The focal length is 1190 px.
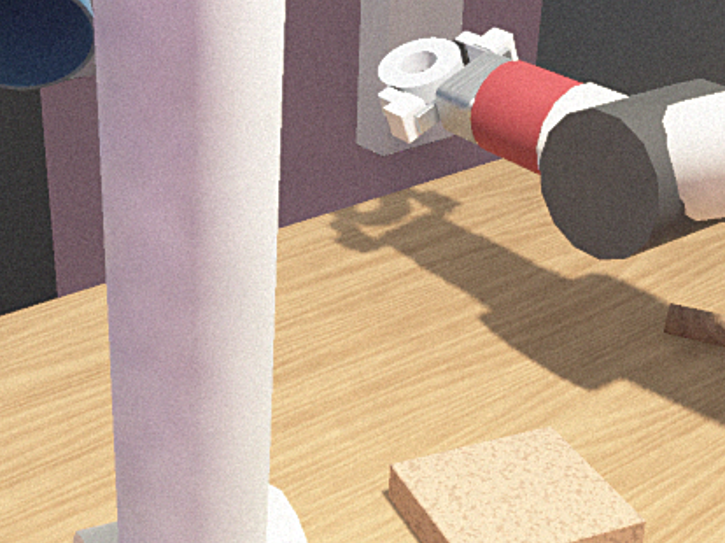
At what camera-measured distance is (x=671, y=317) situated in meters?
0.949

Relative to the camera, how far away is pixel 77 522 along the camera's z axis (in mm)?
730

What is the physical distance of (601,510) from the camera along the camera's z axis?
721 mm

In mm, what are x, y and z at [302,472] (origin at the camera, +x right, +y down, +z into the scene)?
(-40, 132, 785)

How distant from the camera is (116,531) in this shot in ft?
1.717

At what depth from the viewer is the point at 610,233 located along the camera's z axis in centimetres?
79.2

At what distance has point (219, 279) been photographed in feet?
1.394

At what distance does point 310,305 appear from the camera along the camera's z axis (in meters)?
0.986

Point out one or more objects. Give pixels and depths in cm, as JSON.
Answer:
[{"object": "cup", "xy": [16, 16], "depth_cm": 75.1}, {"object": "box", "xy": [513, 512], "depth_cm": 71.6}]

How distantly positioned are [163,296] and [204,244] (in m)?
0.027

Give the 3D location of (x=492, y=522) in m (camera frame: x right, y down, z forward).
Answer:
(0.076, 0.147, 0.706)

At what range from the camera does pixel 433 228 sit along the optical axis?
1.129 metres
